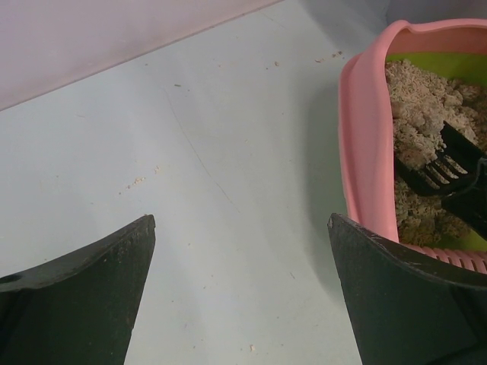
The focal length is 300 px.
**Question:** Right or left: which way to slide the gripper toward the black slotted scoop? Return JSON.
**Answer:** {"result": "right"}

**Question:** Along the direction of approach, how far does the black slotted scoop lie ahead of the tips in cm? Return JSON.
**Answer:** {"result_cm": 16.3}

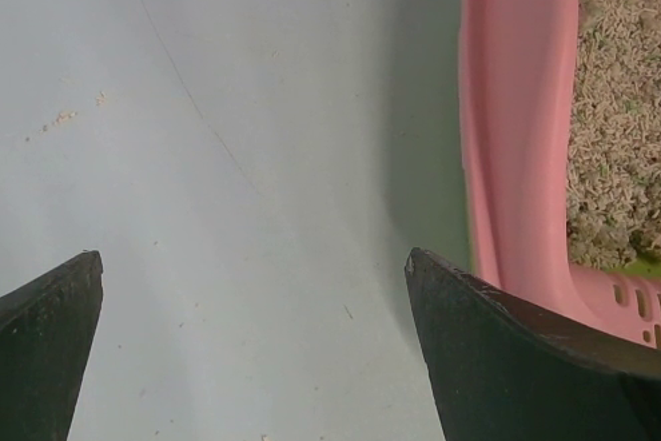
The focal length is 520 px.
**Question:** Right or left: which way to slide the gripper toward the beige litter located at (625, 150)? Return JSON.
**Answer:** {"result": "right"}

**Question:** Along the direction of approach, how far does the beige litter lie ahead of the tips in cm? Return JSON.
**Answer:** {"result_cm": 18.0}

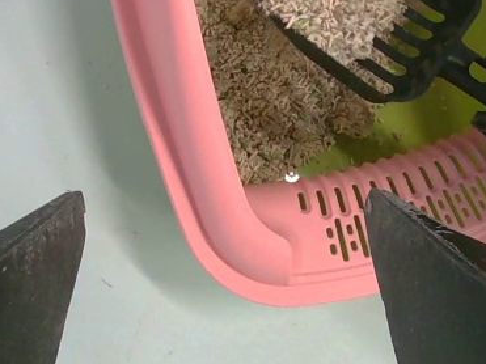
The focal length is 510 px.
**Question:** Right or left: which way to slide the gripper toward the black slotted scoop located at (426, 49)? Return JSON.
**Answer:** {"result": "right"}

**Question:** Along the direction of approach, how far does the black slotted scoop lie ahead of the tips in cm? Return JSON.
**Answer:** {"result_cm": 15.6}

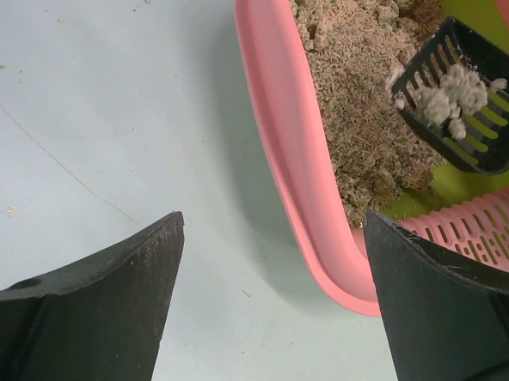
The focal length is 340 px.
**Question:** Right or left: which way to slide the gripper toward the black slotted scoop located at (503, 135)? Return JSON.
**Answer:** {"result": "right"}

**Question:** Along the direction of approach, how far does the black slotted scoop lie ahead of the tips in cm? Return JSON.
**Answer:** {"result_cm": 12.3}

